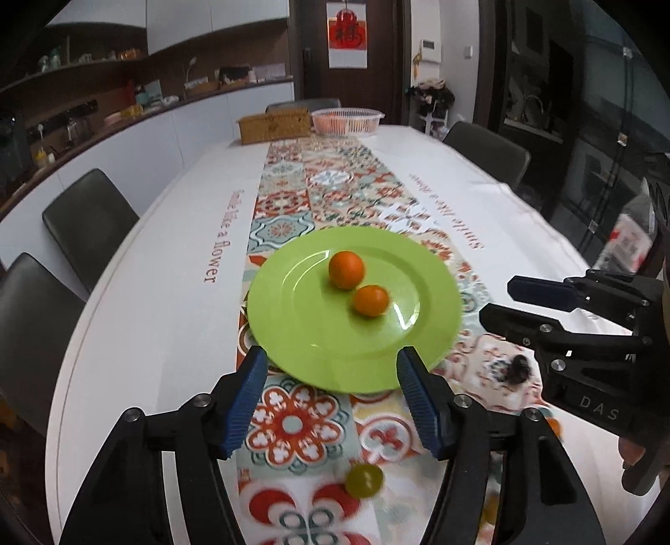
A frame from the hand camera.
<question>Depth estimate for the spot at pixel (319,427), please.
A) 0.276 metres B) 0.183 metres</question>
<answer>B) 0.183 metres</answer>
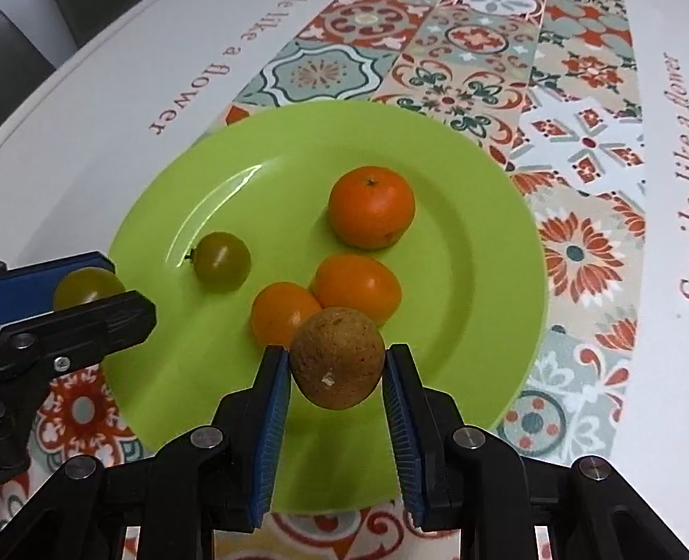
<question>Depth estimate for the spot at pixel (396,339), please.
A) 0.188 metres B) 0.302 metres C) 0.072 metres D) 0.117 metres</question>
<answer>A) 0.188 metres</answer>
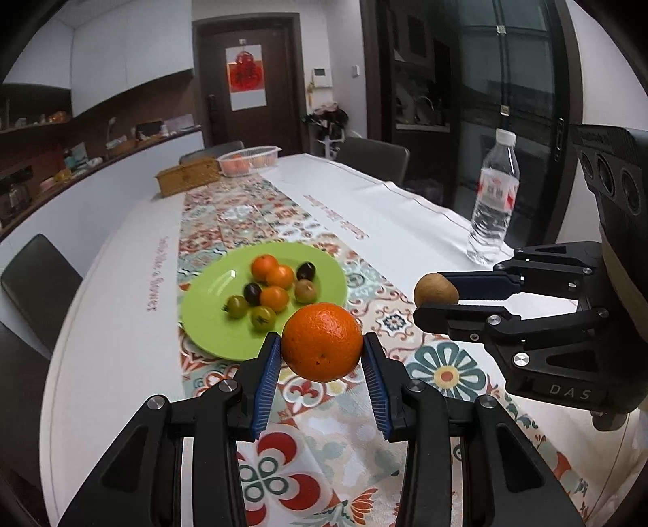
<question>Depth estimate for the spot at pixel (326,188), please.
A) 0.675 metres B) 0.318 metres</question>
<answer>A) 0.675 metres</answer>
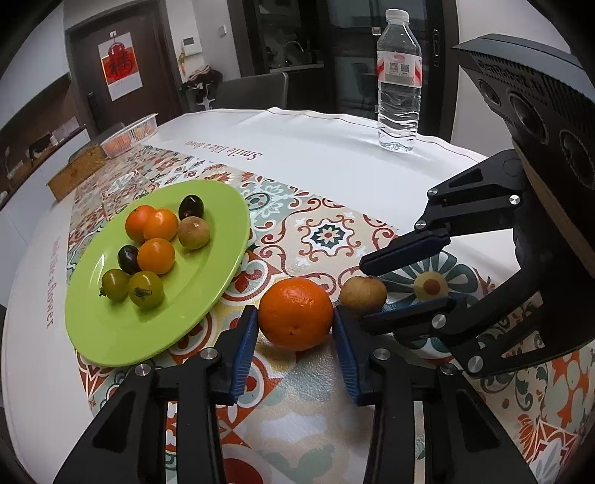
<question>Depth estimate for the spot at pixel (439,211), please.
A) 0.061 metres B) 0.033 metres C) 0.018 metres D) 0.115 metres</question>
<answer>D) 0.115 metres</answer>
